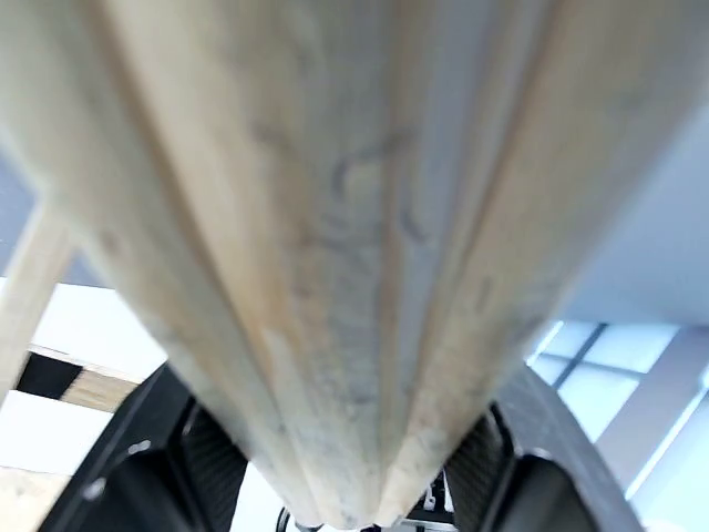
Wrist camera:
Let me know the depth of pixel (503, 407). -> approximately 5.8 cm
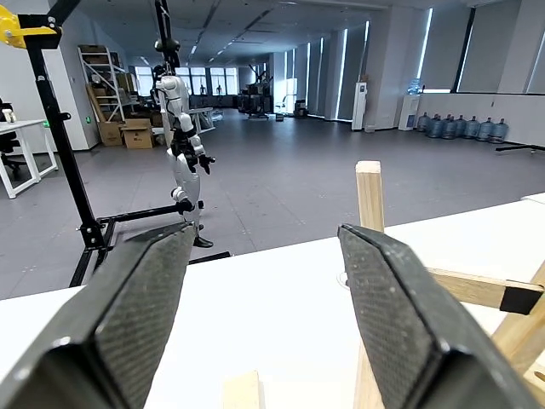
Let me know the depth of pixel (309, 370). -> approximately 29.8 cm
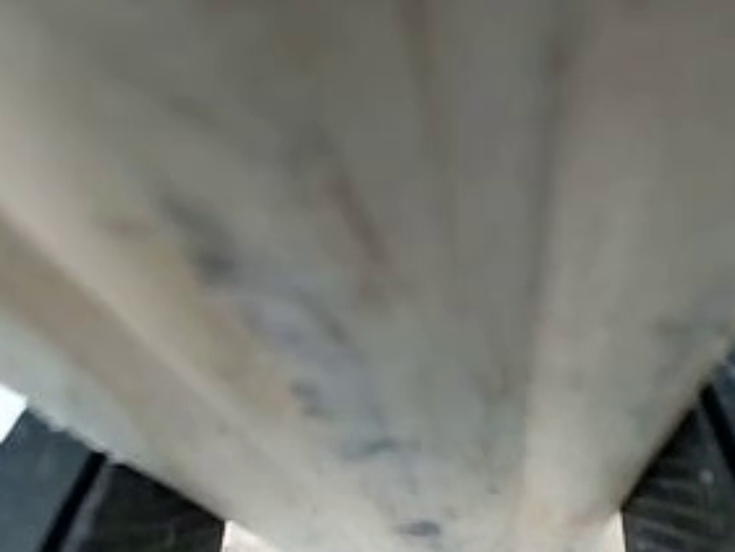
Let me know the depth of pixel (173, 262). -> approximately 4.8 cm
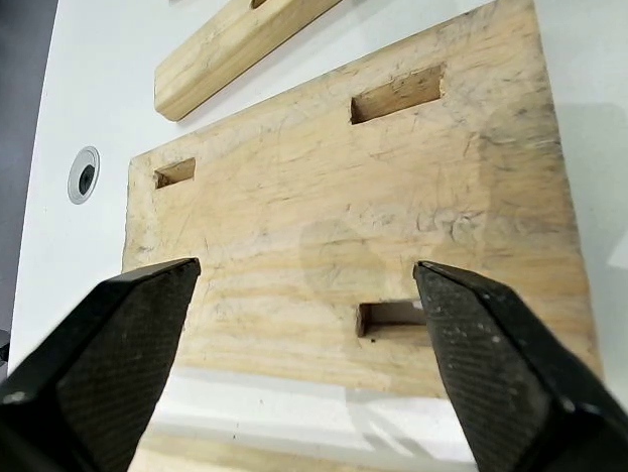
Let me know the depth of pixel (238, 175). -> approximately 16.6 cm
